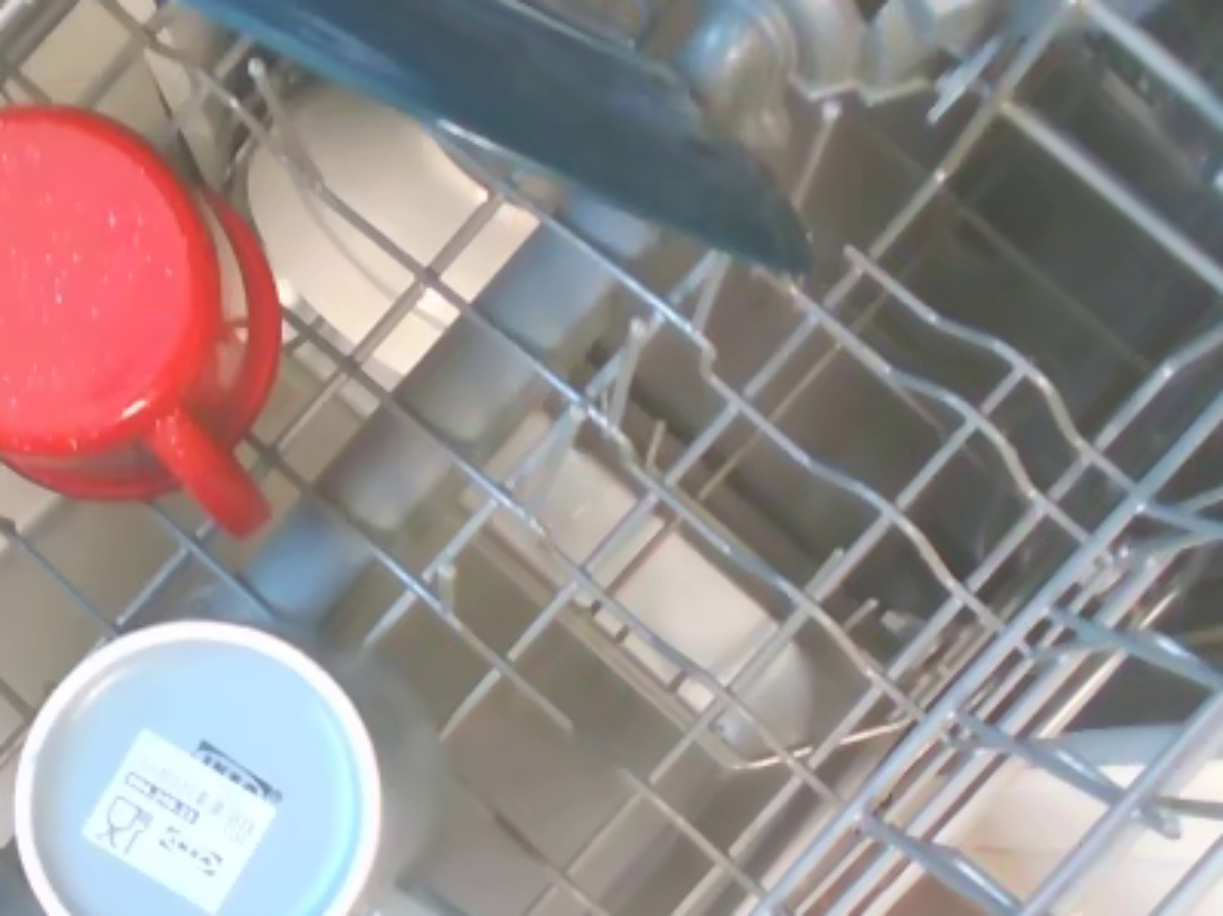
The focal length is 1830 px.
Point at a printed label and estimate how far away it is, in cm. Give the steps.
Position in the image: (173, 816)
Edge pixels: (113, 780), (247, 861)
Span in the image = sqrt((247 - 113)**2 + (861 - 780)**2) = 157 px
Real span ~ 3.2 cm
Distance from the camera = focal length * real span / span in the image = 1830 * 3.2 / 157 = 37.3 cm
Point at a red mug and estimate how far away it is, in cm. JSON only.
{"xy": [78, 310], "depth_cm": 41.7}
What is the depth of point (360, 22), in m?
0.34
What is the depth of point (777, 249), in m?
0.37
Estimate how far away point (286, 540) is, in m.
0.49
